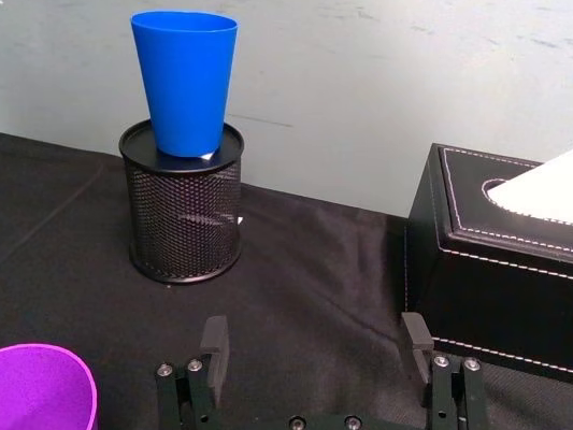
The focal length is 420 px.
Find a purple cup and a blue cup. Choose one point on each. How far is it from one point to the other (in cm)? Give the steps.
Purple cup: pixel (24, 396), depth ≈ 17.7 cm
Blue cup: pixel (184, 48), depth ≈ 22.7 cm
Gap in the image plane ≈ 17.2 cm
Depth gap = 22.7 - 17.7 = 5.0 cm
Straight-line distance = √(gap in the image plane² + depth gap²) = √(17.2² + 5.0²) = 17.9 cm
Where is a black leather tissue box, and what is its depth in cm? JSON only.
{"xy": [516, 290], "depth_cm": 24.1}
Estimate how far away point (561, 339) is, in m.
0.252
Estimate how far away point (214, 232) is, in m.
0.297
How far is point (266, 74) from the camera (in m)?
0.643
